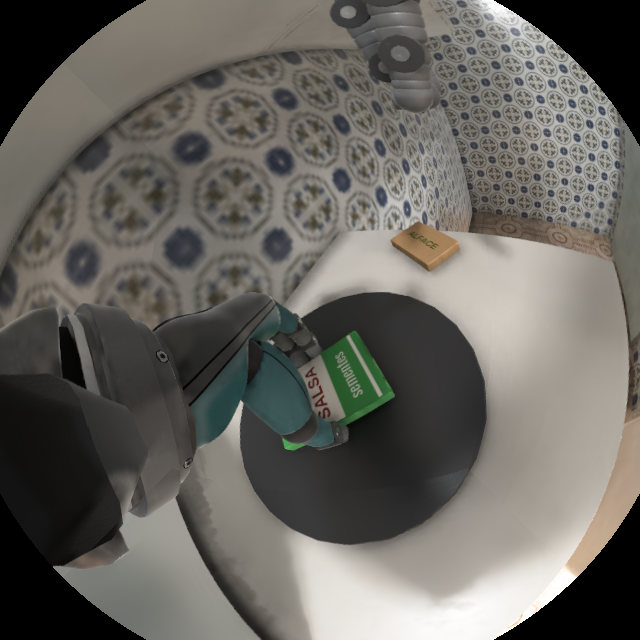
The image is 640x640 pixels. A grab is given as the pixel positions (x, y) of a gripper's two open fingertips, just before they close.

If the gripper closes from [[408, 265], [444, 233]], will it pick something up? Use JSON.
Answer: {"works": true}

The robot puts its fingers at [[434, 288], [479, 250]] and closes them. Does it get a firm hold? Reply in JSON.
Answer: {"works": false, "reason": "misses"}

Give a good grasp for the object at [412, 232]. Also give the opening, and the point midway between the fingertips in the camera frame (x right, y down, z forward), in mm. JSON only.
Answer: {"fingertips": [[399, 261], [442, 230]], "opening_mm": 86, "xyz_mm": [145, -106, 276]}

